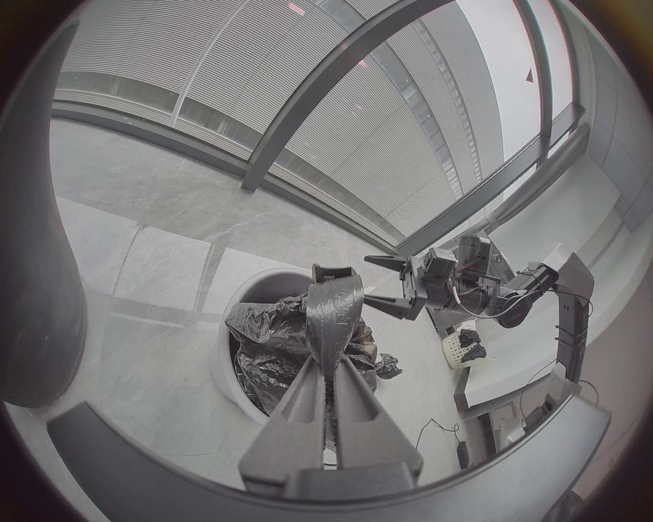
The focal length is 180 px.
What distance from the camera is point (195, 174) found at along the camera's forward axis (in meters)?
0.53

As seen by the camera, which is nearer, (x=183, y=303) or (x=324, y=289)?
(x=324, y=289)

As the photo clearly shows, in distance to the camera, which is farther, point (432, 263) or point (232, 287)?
point (232, 287)

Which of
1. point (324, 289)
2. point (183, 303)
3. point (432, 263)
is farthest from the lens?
point (183, 303)

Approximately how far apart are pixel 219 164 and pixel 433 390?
1594 millimetres

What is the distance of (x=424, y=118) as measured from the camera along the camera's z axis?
658 millimetres

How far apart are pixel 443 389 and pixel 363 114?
165.5 cm

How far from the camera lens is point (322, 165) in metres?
0.81

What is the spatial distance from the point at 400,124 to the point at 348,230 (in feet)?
2.27

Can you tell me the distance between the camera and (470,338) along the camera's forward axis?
113.1cm

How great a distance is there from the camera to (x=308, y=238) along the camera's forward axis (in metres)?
0.81

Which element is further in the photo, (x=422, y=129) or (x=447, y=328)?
(x=447, y=328)

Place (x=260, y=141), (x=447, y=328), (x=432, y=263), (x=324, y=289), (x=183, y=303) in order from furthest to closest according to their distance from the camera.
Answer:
(x=447, y=328), (x=260, y=141), (x=183, y=303), (x=432, y=263), (x=324, y=289)

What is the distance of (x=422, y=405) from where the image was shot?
2.115ft

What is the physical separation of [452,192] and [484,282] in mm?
1287

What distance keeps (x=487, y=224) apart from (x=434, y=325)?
1.05 meters

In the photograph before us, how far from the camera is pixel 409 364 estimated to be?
2.512ft

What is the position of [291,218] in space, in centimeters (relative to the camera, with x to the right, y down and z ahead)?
(-17.2, -20.0, 80.2)

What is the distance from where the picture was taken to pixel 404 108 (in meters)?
0.61

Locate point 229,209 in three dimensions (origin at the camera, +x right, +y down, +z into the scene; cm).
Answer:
(-35.5, -18.8, 56.8)

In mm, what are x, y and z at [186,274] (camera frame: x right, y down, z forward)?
(-348, 32, 359)

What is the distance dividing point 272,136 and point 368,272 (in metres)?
0.84

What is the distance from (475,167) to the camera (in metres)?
0.95
